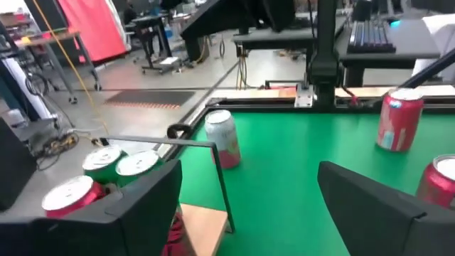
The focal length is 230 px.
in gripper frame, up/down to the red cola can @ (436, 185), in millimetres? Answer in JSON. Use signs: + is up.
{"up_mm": -103}
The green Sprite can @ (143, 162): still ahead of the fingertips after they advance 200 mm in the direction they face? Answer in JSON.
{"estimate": false}
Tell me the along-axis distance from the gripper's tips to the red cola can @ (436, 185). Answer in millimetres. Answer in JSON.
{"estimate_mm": 142}
